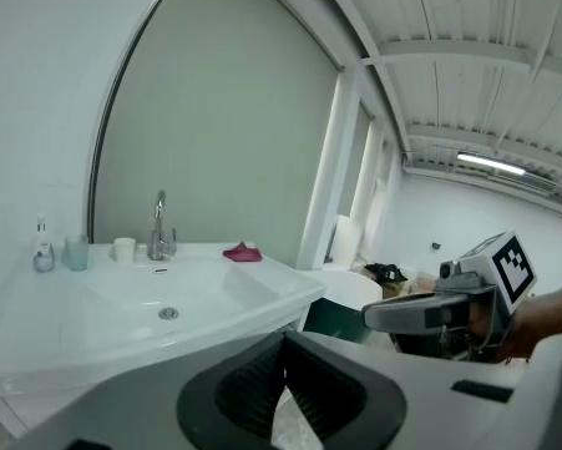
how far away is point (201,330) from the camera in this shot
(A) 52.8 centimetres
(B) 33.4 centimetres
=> (B) 33.4 centimetres
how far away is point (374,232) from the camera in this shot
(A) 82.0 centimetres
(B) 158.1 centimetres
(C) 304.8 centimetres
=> (C) 304.8 centimetres
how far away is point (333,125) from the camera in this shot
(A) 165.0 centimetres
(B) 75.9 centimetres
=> (A) 165.0 centimetres
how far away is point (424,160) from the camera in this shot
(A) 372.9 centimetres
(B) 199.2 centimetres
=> (A) 372.9 centimetres
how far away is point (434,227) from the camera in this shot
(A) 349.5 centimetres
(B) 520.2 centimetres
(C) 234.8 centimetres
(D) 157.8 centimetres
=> (A) 349.5 centimetres
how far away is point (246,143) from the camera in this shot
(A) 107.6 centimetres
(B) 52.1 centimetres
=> (A) 107.6 centimetres
